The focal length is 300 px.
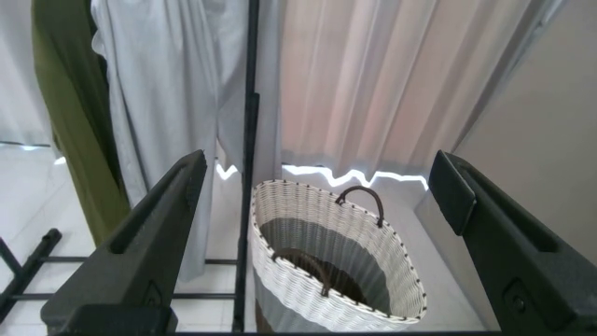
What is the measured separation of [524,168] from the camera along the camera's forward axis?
3.654 feet

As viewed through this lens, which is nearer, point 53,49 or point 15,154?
point 53,49

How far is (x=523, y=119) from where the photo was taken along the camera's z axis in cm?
114.5

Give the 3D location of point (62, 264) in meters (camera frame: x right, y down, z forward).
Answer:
(-0.848, 0.351, 1.079)

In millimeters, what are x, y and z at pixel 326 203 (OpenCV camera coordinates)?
(93, 109, 924)

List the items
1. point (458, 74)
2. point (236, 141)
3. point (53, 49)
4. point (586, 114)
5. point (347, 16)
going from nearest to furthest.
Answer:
point (53, 49) → point (236, 141) → point (586, 114) → point (347, 16) → point (458, 74)

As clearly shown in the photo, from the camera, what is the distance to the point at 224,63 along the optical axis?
65.1cm

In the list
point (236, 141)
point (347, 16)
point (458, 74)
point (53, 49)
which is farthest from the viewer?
point (458, 74)

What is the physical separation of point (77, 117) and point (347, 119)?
3.905 feet

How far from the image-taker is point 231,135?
30.67 inches

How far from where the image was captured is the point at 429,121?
5.337 feet

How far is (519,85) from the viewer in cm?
117.9

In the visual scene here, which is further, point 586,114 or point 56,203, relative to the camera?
point 56,203

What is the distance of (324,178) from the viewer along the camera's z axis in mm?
1726

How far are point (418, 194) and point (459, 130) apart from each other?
0.418m

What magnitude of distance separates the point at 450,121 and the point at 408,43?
1.800ft

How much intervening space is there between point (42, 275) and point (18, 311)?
12.6 centimetres

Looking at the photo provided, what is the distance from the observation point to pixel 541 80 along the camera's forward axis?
1093 millimetres

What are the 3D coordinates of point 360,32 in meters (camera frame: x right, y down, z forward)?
(0.274, -0.582, 1.285)

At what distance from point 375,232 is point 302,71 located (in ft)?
2.795

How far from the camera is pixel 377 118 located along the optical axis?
1549 mm

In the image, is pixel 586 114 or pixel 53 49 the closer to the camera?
pixel 53 49

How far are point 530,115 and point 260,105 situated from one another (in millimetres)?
1045
